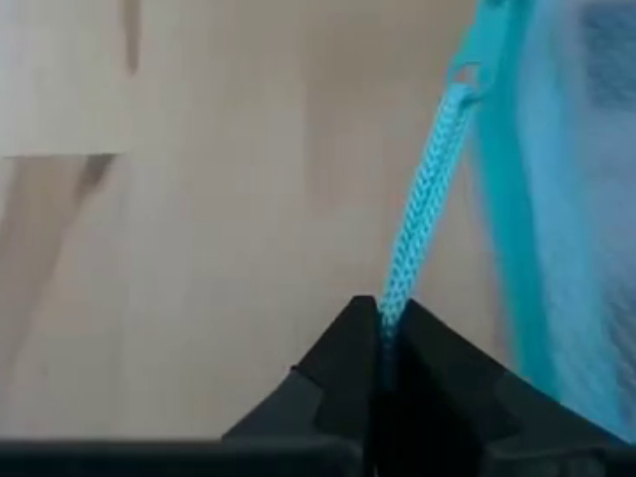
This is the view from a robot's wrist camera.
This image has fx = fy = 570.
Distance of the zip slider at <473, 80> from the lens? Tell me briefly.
From the viewpoint of this photo, the zip slider at <473, 80> is 141 mm away.
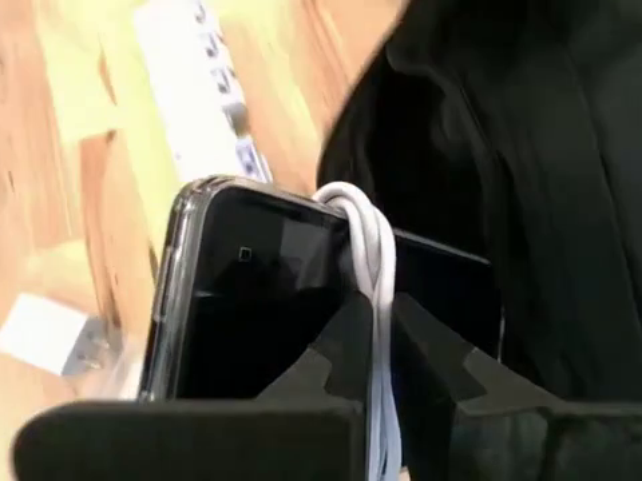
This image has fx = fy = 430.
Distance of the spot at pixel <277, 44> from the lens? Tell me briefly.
From the viewpoint of this photo, the spot at pixel <277, 44> is 328 mm away.
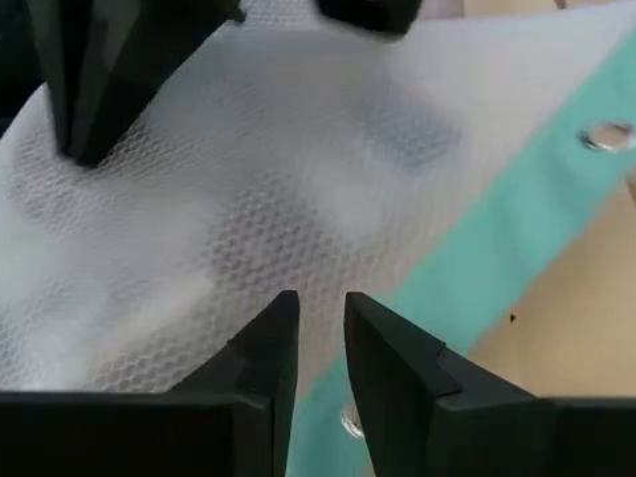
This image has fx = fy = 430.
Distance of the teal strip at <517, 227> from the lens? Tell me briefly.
From the viewpoint of this photo, the teal strip at <517, 227> is 156 mm away.
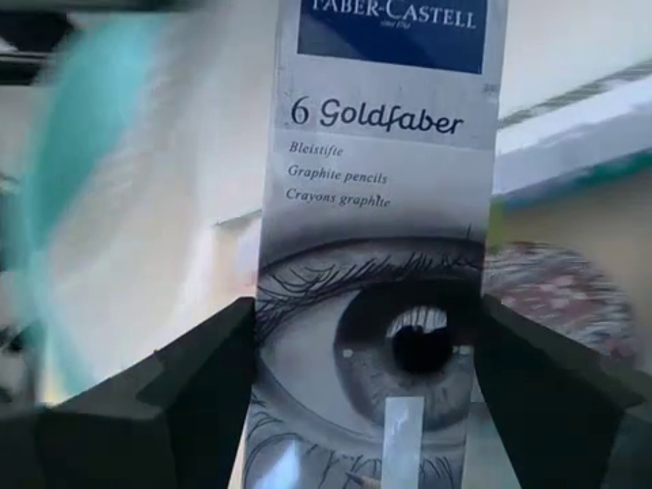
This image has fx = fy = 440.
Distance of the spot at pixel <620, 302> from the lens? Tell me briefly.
From the viewpoint of this photo, the spot at pixel <620, 302> is 172 mm away.
